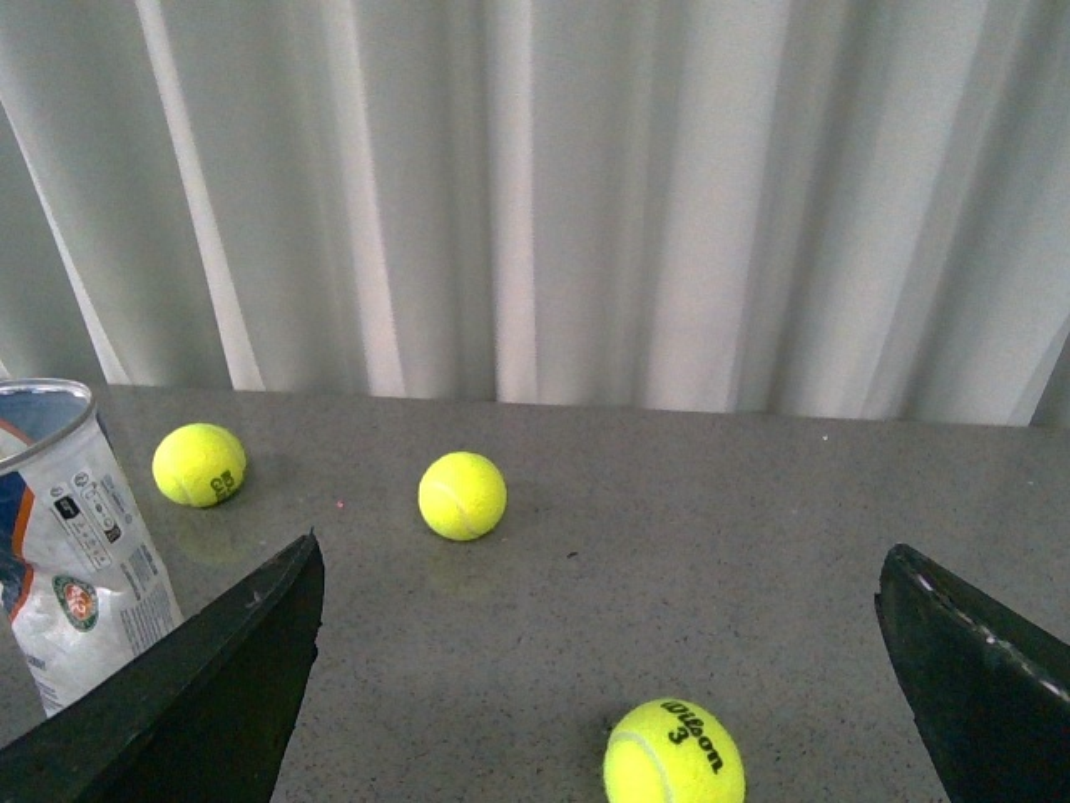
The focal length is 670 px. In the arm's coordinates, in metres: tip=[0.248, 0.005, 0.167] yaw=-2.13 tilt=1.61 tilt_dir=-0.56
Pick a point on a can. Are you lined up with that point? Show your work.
Can: at (87, 594)
Where the gripper would land, going straight down: below the image
Gap right in the image: about -0.202 m
Gap up in the image: about 0.132 m
Image right, in the arm's axes = (cos(yaw), sin(yaw)) = (cos(-2.13), sin(-2.13)) = (-0.531, -0.848)
Image up, in the arm's axes = (-sin(yaw), cos(yaw)) = (0.848, -0.531)
Move = gap right * image right + gap up * image up = -0.202 * (-0.531, -0.848) + 0.132 * (0.848, -0.531) = (0.219, 0.101) m
Target = tip + move = (0.248, 0.005) + (0.219, 0.101) = (0.467, 0.106) m
Distance to move = sqrt(0.219^2 + 0.101^2) = 0.241 m
Lined up (within 0.02 m)? 0.241 >= 0.02, so no
